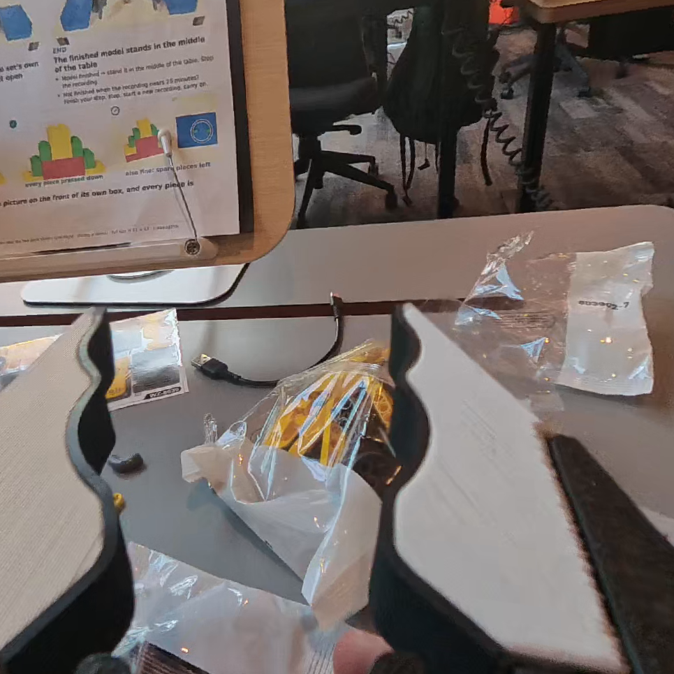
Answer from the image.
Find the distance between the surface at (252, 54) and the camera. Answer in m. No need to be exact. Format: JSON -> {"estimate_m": 0.42}
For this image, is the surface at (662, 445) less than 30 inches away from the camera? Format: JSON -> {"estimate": true}
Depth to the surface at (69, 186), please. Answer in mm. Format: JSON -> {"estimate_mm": 426}
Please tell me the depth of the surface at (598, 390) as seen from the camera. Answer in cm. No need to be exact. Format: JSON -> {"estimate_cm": 36}
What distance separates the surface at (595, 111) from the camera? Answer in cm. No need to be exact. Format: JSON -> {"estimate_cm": 308}
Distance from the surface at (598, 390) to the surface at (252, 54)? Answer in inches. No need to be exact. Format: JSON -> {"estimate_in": 13}
